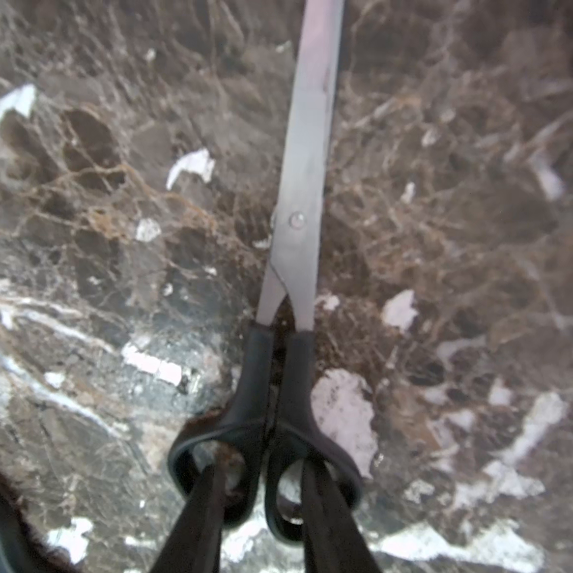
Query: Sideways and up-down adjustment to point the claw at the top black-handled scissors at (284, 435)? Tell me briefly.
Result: Correction is 7 millimetres to the right and 19 millimetres up.
